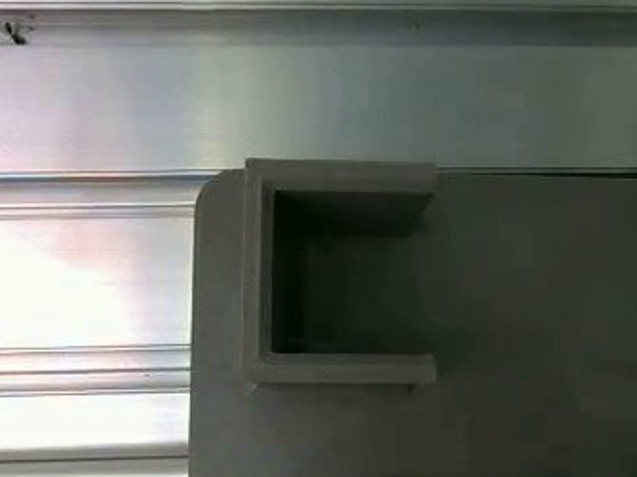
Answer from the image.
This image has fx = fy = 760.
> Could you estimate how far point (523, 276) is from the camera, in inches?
6.6in
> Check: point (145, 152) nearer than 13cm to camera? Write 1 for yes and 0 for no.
0
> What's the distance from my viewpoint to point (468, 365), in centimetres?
16.3cm
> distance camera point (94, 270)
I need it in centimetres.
17.3cm
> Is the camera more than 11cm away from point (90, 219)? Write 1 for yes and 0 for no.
1
